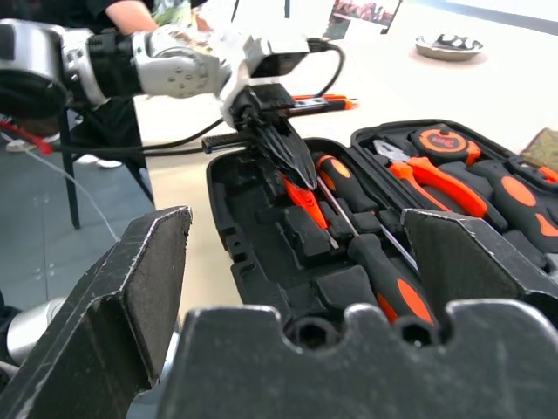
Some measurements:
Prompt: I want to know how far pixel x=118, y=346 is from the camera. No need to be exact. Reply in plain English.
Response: 6 cm from the camera.

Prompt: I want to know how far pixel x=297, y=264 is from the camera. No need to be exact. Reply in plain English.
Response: Pixel x=297, y=264 sits about 25 cm away.

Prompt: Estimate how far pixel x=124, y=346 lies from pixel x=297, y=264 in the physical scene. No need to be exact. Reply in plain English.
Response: It comes to 19 cm.

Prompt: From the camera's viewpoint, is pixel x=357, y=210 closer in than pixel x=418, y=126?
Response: Yes

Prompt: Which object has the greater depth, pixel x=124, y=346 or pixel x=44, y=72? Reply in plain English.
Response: I'd go with pixel x=44, y=72.

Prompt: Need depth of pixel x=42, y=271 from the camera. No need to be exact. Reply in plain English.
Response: 121 cm or so.

